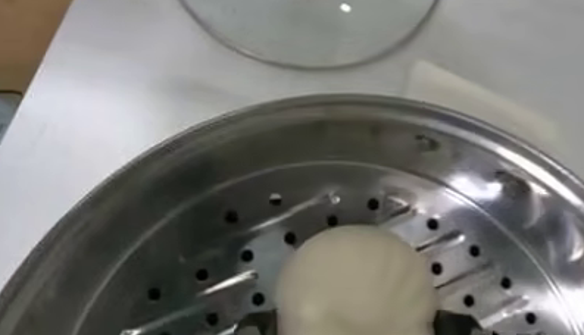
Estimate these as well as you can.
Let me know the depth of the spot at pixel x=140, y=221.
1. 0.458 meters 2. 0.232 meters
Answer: 2
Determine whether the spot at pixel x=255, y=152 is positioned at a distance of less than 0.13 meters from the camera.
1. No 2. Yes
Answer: 1
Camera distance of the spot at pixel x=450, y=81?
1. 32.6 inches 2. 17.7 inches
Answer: 2
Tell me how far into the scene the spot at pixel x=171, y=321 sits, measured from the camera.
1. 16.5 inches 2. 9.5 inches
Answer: 2
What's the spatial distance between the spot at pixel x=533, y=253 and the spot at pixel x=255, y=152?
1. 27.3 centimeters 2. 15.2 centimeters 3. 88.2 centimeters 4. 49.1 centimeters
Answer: 2
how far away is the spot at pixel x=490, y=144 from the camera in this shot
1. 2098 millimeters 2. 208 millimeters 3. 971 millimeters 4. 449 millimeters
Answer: 2
